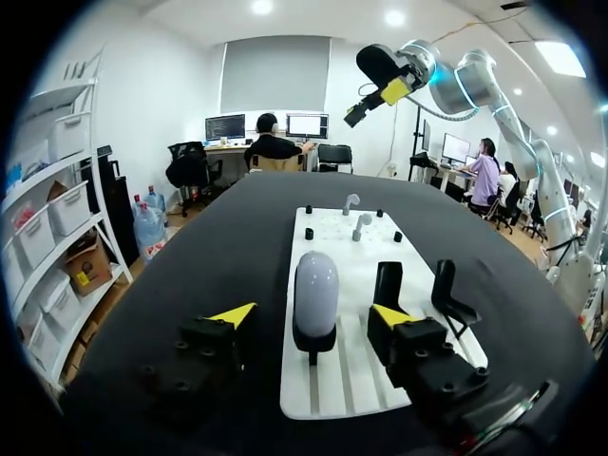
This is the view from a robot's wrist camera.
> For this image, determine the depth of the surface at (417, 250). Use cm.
about 25 centimetres
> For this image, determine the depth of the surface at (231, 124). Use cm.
about 220 centimetres
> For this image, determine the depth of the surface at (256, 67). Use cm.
about 203 centimetres
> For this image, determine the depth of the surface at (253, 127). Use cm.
about 247 centimetres
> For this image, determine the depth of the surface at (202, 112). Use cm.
about 224 centimetres
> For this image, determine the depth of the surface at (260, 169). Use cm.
about 158 centimetres
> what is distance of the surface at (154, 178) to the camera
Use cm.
about 164 centimetres
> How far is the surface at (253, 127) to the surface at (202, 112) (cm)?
about 87 centimetres
